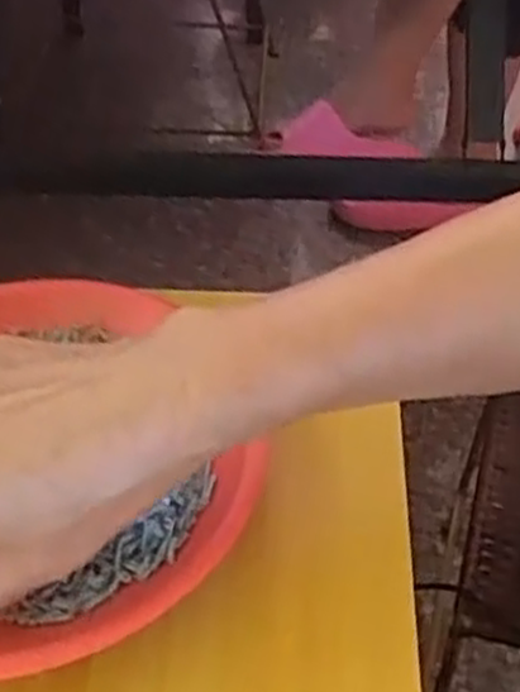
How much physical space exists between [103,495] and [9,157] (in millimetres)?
1165

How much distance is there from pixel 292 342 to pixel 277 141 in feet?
2.72

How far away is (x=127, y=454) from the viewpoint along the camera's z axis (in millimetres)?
317

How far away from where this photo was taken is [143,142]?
1.50 meters

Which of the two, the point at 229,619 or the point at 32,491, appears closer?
the point at 32,491

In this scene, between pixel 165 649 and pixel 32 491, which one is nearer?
pixel 32 491

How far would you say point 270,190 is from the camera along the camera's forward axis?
2.268 ft

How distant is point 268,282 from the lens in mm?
1335

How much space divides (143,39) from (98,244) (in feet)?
1.65

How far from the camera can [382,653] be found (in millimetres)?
364

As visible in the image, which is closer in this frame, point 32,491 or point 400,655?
point 32,491

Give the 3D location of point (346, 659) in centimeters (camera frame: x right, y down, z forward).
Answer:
(3.3, 11.6, 36.5)

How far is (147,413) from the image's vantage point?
31.4cm

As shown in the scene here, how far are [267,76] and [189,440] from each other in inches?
61.57

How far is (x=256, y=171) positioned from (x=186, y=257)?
65.6 centimetres

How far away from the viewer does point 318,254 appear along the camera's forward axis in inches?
52.13

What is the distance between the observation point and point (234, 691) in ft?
1.18

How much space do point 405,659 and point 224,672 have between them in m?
0.07

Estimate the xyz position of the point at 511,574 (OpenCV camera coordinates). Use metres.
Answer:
(0.156, 0.141, 0.590)

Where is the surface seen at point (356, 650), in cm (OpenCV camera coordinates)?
(3.7, 11.3, 36.6)

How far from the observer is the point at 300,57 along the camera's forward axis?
1.73 m
